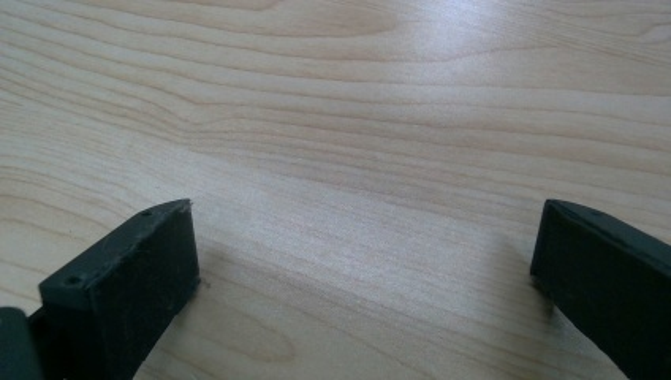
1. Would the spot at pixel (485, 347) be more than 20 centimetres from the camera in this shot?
no
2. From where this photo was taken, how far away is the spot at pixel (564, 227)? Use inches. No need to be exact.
3
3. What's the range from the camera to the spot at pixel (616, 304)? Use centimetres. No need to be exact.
6
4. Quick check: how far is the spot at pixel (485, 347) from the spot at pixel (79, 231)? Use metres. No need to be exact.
0.12
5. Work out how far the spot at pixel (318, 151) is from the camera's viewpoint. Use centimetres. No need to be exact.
12
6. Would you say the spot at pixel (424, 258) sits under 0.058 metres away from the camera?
no
